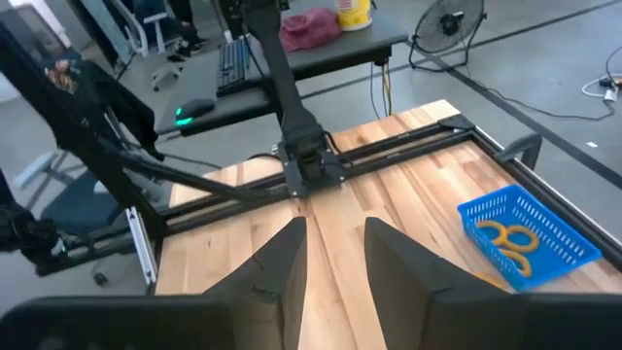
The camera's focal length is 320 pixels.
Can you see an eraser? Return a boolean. false
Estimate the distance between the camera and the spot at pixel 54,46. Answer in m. approx. 4.08 m
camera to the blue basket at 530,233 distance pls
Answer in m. approx. 0.50 m
